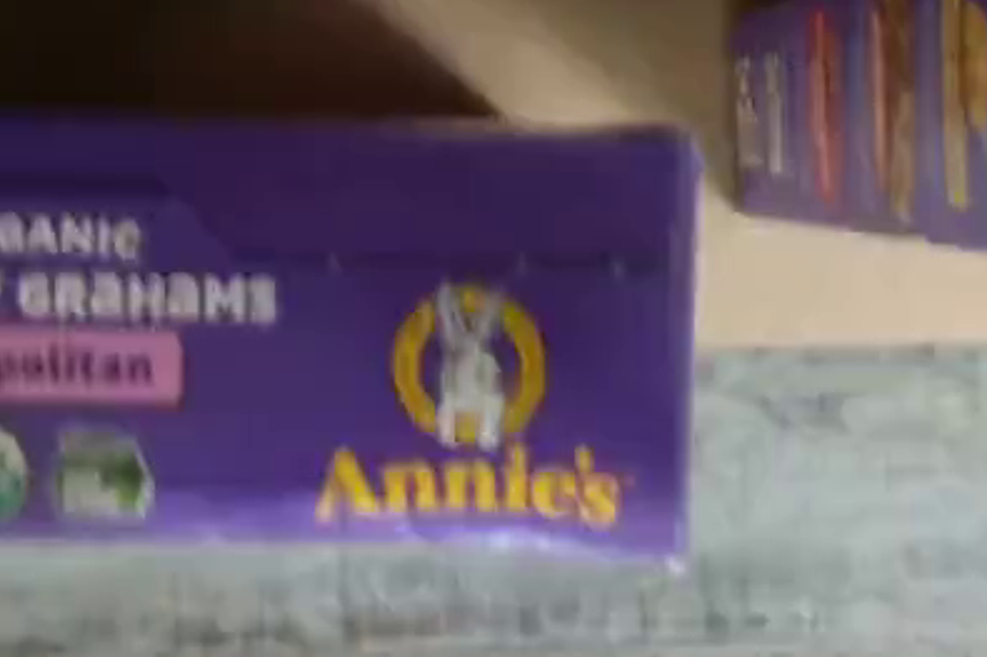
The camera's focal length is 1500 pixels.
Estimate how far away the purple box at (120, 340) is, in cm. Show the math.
Actual size ≈ 4.3 cm
Edges: (115, 537), (126, 125)
Size in the image = √((126 - 115)² + (537 - 125)²) = 412 px
Depth = focal length · actual size / size in the image = 1500 · 4.3 / 412 = 15.7 cm
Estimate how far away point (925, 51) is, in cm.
22.1
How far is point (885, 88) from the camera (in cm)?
24.0
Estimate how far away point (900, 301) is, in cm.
35.6
